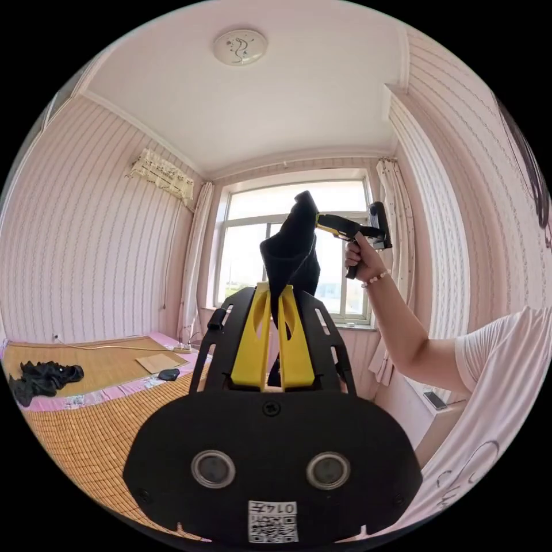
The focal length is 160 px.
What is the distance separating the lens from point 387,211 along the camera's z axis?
1487mm

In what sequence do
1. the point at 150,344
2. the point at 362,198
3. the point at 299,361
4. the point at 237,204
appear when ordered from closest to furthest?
1. the point at 299,361
2. the point at 150,344
3. the point at 362,198
4. the point at 237,204

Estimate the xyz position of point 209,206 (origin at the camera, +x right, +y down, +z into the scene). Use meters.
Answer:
(-1.291, -1.406, 2.683)

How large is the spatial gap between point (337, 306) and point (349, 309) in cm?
16.3

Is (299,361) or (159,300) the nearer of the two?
(299,361)

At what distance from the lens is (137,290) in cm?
178.4

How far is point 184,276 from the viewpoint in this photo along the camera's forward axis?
2.52 metres

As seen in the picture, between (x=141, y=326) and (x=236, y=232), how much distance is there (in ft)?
7.18

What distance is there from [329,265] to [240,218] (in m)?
1.72

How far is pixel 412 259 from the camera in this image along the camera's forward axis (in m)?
1.37

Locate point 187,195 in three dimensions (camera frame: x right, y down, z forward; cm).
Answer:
(-157.0, -147.8, 229.1)

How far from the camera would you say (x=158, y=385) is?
0.92 meters

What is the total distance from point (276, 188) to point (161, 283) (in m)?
2.45

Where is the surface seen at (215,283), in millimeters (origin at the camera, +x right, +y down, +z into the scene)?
(-1092, 42, 2701)

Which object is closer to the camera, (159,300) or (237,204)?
(159,300)

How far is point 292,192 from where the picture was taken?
2304mm

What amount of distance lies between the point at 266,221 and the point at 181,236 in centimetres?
152.3

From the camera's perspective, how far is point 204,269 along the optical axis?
8.521 feet

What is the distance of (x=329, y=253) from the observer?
2.19 metres

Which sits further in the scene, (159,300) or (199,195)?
(199,195)

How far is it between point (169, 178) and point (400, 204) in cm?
327.0

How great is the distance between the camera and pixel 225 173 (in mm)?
2565

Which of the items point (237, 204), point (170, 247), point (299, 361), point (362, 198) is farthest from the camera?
point (237, 204)
